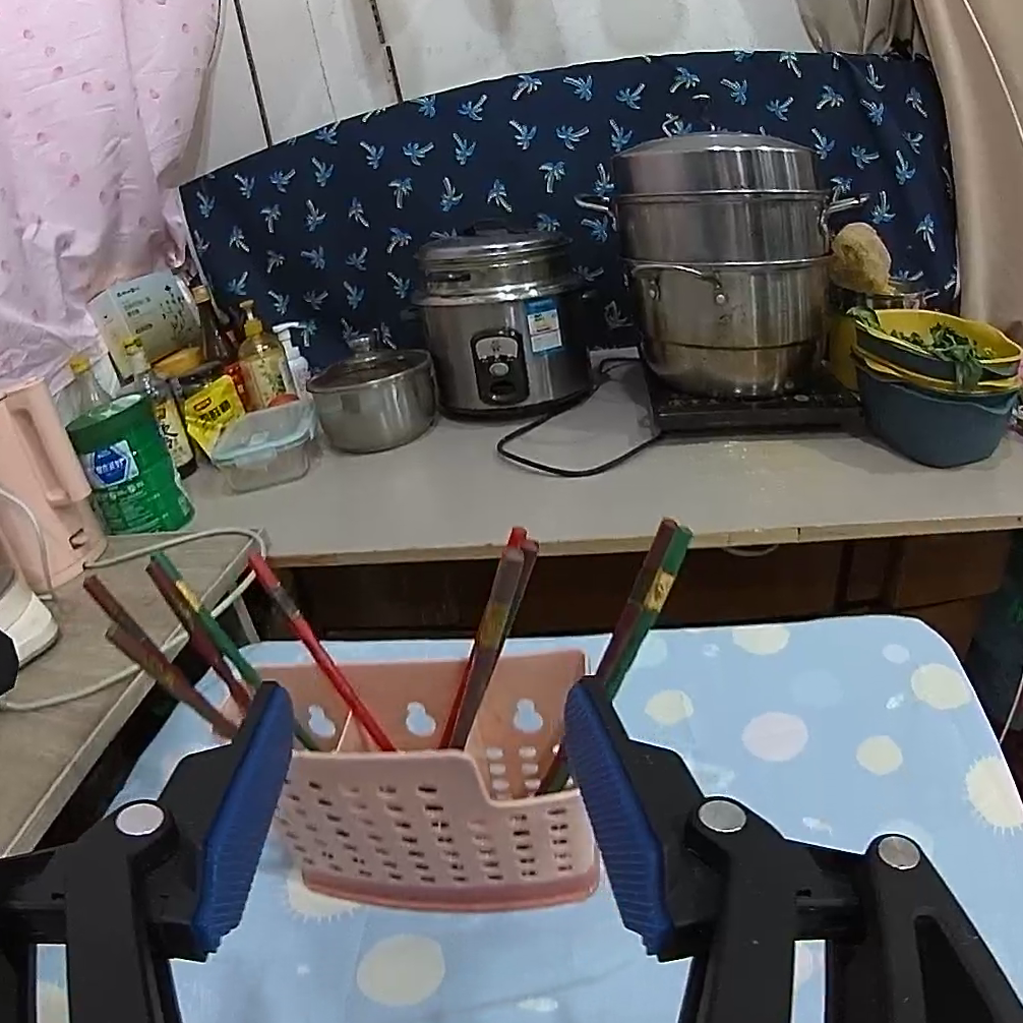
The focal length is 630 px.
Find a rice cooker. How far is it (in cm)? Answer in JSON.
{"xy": [501, 299], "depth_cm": 78.9}
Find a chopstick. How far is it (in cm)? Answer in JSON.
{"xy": [258, 565], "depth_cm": 31.6}
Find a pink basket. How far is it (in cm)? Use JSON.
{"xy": [411, 827], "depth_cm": 28.8}
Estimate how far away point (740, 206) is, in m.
0.563
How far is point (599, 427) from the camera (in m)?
0.817
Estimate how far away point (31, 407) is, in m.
0.583
